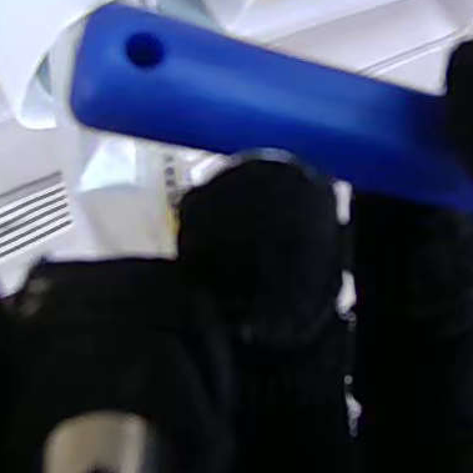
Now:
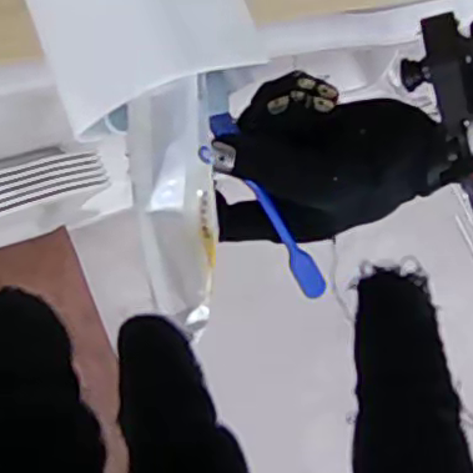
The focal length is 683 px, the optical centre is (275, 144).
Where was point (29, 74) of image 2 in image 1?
hidden
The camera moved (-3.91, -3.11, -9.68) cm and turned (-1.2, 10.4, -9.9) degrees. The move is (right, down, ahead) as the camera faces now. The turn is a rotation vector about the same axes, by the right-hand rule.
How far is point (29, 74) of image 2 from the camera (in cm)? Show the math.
Same point in image 1: hidden, so can't triangulate
Depth ≈ 57.1 cm
